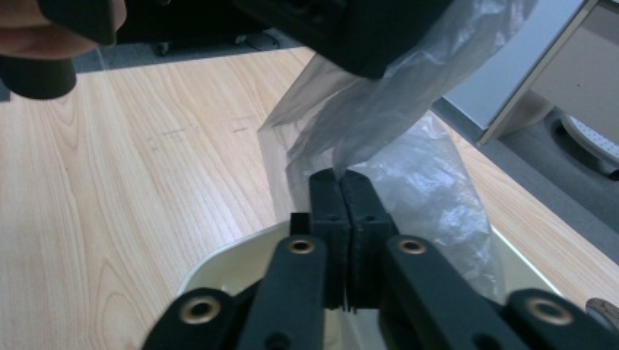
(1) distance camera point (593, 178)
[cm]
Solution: 149.2
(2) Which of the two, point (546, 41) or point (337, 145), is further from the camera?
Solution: point (546, 41)
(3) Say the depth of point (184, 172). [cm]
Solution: 33.2
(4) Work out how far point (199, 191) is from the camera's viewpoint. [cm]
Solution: 32.0
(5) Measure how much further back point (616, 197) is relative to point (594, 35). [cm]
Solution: 35.2
